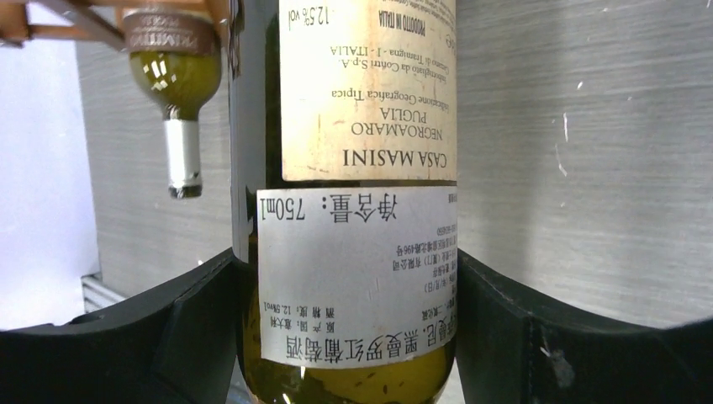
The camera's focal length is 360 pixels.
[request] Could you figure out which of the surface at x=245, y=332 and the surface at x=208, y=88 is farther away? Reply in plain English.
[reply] The surface at x=208, y=88 is more distant.
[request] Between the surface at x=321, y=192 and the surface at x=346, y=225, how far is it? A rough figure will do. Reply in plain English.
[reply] Close to 1 centimeter.
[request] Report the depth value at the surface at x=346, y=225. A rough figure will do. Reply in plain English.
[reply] The camera is 9 centimeters from the surface at x=346, y=225.
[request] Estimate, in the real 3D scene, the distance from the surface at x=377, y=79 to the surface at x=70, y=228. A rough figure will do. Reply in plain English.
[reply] ~82 centimeters
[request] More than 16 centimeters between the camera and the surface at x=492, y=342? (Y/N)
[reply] N.
